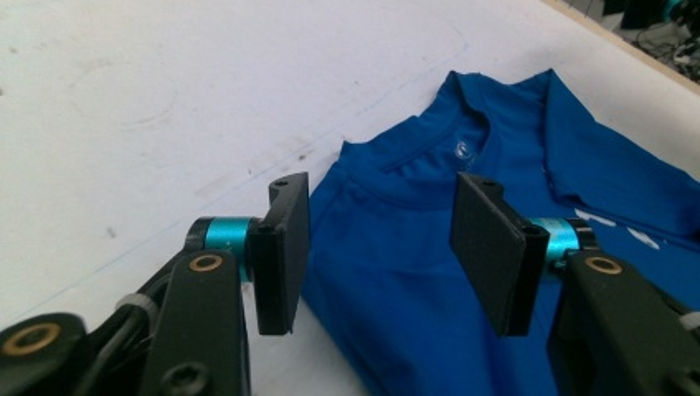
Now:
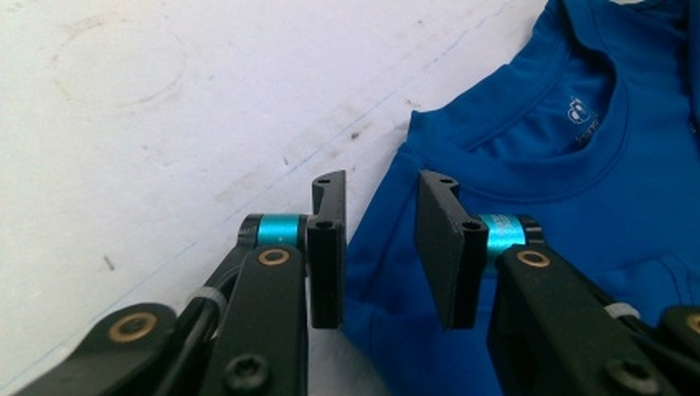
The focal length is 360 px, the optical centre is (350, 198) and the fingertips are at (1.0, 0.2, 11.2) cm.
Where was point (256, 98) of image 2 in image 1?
[229, 126]
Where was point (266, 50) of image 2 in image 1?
[239, 93]
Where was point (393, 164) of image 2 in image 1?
[327, 175]
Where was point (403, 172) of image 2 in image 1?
[333, 181]
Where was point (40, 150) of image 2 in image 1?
[59, 151]
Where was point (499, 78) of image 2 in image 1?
[409, 124]
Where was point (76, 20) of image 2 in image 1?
[90, 60]
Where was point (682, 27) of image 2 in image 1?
[540, 101]
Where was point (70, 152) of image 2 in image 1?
[82, 154]
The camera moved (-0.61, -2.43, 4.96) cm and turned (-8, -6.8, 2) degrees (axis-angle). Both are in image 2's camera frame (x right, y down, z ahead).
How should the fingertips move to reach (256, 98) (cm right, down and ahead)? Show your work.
In image 1: (229, 126)
Lens distortion: small
Corrected for the turn = (229, 126) rotated by (8, 6.8, -2) degrees = (268, 79)
Shift in y = 79 − 98 = -19 px
Pixels from centre = 79 − 198 = -119 px
Depth = (focal length × move down − pixels from centre × move ahead) ÷ shift = (360 × (-2.43) − (-119) × 4.96) ÷ (-19) = (-874.8 − (-590.24)) ÷ (-19) = -284.56 ÷ (-19) = 15.0 cm
Right of the camera = (x − centre x) × depth ÷ focal length = (256 − 350) × 15.0 ÷ 360 = -3.9 cm
Down from the camera = (y − centre y) × depth ÷ focal length = (98 − 198) × 15.0 ÷ 360 = -4.2 cm
From the fingertips = (right, down, depth) − fingertips = (-3.9, -4.2, 15.0) − (1.0, 0.2, 11.2) = (-4.9, -4.4, 3.8) cm
Would the fingertips close on that exact spot? no
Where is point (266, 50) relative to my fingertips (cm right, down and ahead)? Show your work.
In image 1: (239, 93)
Lens distortion: small
Corrected for the turn = (239, 93) rotated by (8, 6.8, -2) degrees = (275, 43)
Shift in x = 275 − 266 = 9 px, too small to triangulate
Estimated depth ≈ 16.1 cm
Right of the camera = (x − centre x) × depth ÷ focal length = (266 − 350) × 16.1 ÷ 360 = -3.8 cm
Down from the camera = (y − centre y) × depth ÷ focal length = (50 − 198) × 16.1 ÷ 360 = -6.6 cm
From the fingertips = (right, down, depth) − fingertips = (-3.8, -6.6, 16.1) − (1.0, 0.2, 11.2) = (-4.8, -6.8, 4.9) cm
Would the fingertips close on that exact spot? no
